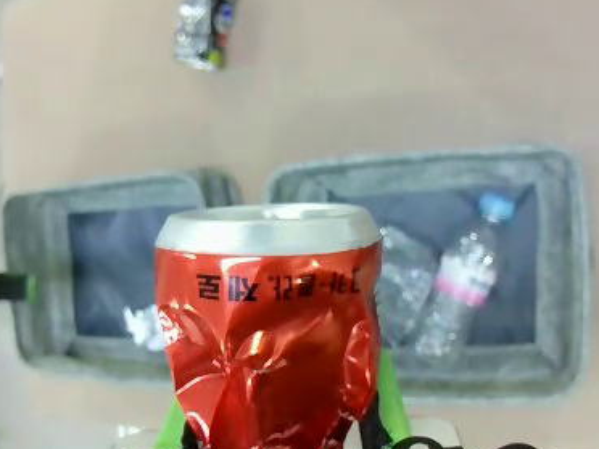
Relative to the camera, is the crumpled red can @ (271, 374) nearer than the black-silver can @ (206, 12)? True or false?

true

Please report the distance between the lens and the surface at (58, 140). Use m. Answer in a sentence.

The surface at (58, 140) is at a depth of 0.725 metres.

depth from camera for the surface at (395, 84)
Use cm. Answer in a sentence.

The surface at (395, 84) is at a depth of 58.1 centimetres.

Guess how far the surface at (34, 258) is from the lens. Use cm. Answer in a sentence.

The surface at (34, 258) has a depth from the camera of 70.1 centimetres.

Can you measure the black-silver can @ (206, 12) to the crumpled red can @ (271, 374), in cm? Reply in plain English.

Straight-line distance, the black-silver can @ (206, 12) to the crumpled red can @ (271, 374): 55.4 centimetres.

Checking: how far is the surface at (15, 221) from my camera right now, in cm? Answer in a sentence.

From the viewpoint of this photo, the surface at (15, 221) is 66.8 centimetres away.

